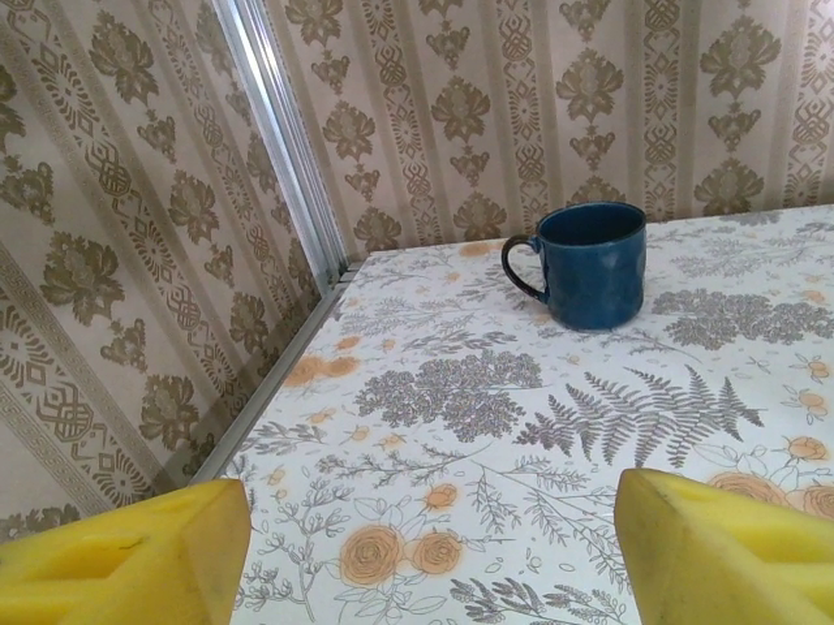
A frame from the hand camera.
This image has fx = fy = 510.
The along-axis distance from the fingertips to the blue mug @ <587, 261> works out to 30.5 centimeters.
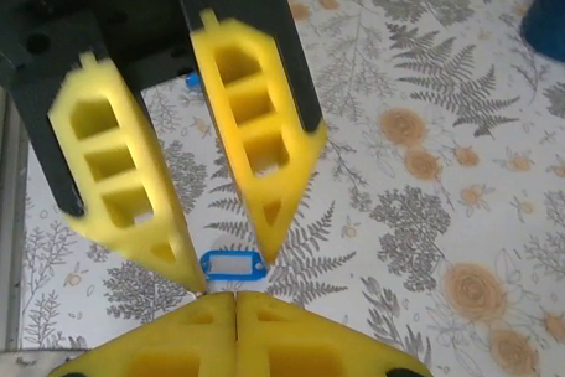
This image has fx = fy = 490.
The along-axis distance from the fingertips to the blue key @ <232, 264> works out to 20.4 centimeters.
